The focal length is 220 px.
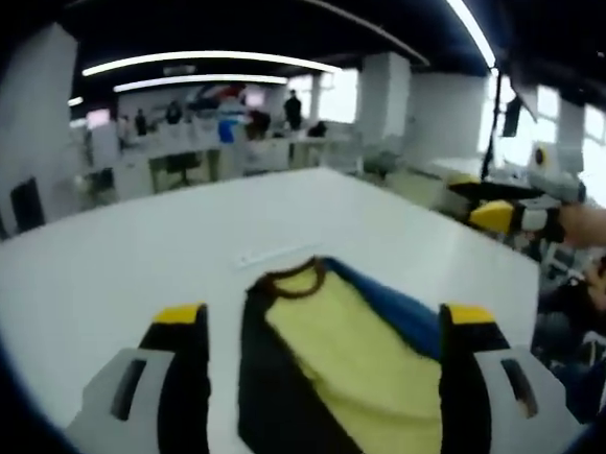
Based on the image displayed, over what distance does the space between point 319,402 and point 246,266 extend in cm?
32.0

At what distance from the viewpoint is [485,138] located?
308.3 centimetres

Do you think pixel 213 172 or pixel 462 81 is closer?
pixel 213 172

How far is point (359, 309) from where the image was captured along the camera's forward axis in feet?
1.178

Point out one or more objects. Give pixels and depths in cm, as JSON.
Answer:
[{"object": "broad white counter", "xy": [136, 251], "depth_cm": 46.2}, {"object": "small garment", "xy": [345, 365], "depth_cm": 25.4}]

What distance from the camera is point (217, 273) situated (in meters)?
0.438

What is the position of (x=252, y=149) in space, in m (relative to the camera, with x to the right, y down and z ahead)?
(-0.542, -0.799, 2.193)

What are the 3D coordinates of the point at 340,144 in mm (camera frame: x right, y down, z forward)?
(409, -927, 2356)

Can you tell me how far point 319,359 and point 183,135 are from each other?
228.0cm

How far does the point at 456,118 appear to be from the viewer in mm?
3481

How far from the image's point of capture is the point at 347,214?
0.714 metres

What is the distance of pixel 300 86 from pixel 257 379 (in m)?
8.095

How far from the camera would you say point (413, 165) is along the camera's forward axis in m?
4.742

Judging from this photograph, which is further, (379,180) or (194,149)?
(379,180)

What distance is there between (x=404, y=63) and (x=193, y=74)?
561.8 centimetres

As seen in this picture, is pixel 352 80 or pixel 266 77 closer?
pixel 352 80

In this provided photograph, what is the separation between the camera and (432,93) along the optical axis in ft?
12.166

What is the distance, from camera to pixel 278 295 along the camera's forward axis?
383 millimetres
